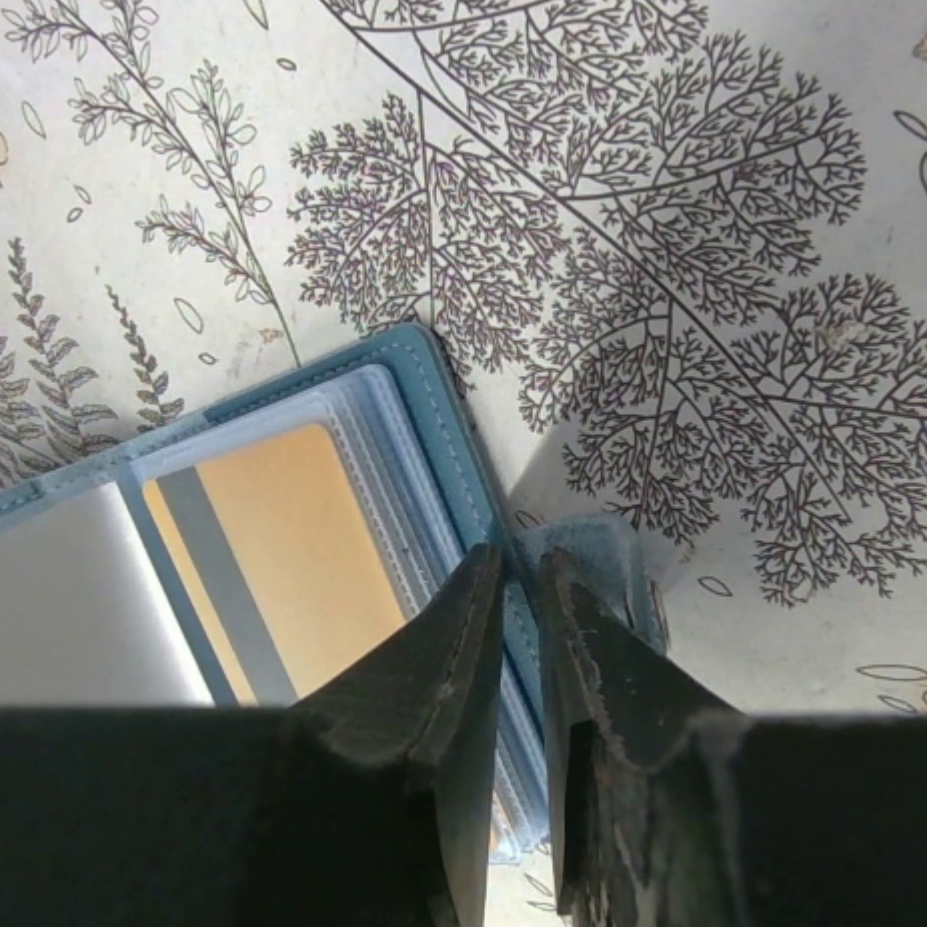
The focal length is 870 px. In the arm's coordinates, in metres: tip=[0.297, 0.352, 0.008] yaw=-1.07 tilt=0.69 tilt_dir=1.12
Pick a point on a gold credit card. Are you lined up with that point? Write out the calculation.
Gold credit card: pixel (253, 511)
Spot straight below the gripper: (528, 560)
Error right in the picture ≈ -0.049 m
Error up in the picture ≈ 0.005 m
Picture right, in the arm's axes = (cos(yaw), sin(yaw)) = (cos(-1.07), sin(-1.07)) = (0.480, -0.877)
Picture up, in the arm's axes = (-sin(yaw), cos(yaw)) = (0.877, 0.480)
Move = error right * picture right + error up * picture up = -0.049 * (0.480, -0.877) + 0.005 * (0.877, 0.480) = (-0.019, 0.045) m
Goal = tip + move = (0.297, 0.352) + (-0.019, 0.045) = (0.278, 0.397) m
Length of the move = sqrt((-0.019)^2 + 0.045^2) = 0.049 m
Lined up (within 0.02 m)? 0.049 >= 0.02, so no
